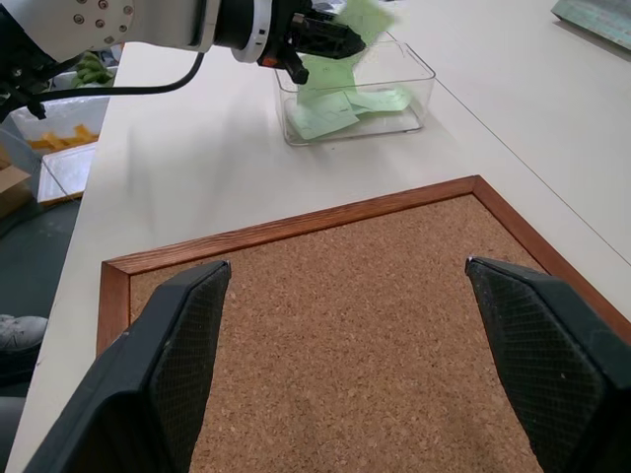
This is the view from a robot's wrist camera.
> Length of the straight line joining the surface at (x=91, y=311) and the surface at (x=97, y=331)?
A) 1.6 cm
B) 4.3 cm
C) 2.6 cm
C
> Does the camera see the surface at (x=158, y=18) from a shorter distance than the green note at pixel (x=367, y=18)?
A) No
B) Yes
B
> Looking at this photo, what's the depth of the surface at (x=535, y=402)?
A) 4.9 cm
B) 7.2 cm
B
